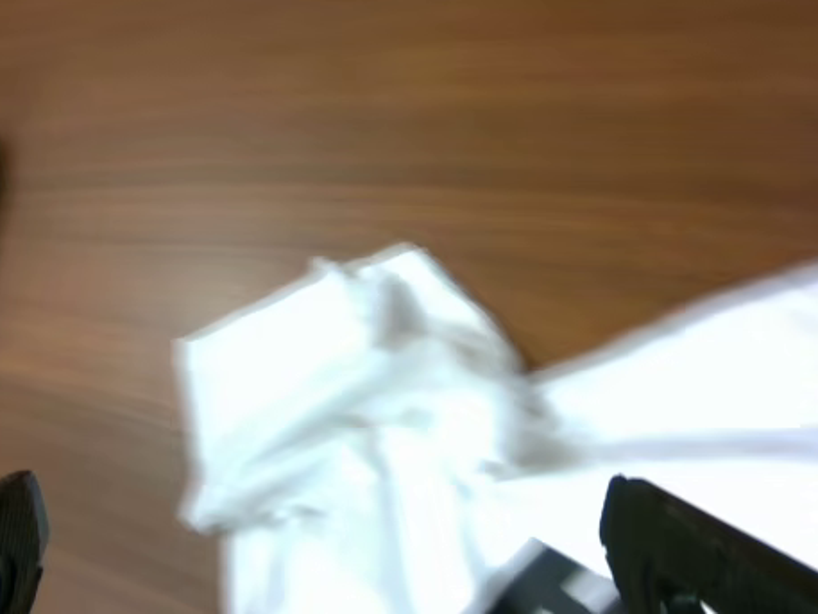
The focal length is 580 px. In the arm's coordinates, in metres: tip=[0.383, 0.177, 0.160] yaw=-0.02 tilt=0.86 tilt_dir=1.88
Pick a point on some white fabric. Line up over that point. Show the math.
White fabric: at (391, 460)
Going straight down, the gripper lands at: (481, 512)
Offset right in the picture: about -0.039 m
Offset up in the picture: about 0.022 m
Picture right, in the arm's axes = (cos(yaw), sin(yaw)) = (cos(-0.02), sin(-0.02)) = (1.000, -0.020)
Picture up, in the arm's axes = (-sin(yaw), cos(yaw)) = (0.020, 1.000)
Move = offset right * picture right + offset up * picture up = -0.039 * (1.000, -0.020) + 0.022 * (0.020, 1.000) = (-0.039, 0.023) m
New position = tip + move = (0.383, 0.177) + (-0.039, 0.023) = (0.344, 0.200) m
Length of the move = sqrt((-0.039)^2 + 0.023^2) = 0.045 m
Lined up to begin with (within 0.02 m)? 0.045 >= 0.02, so no
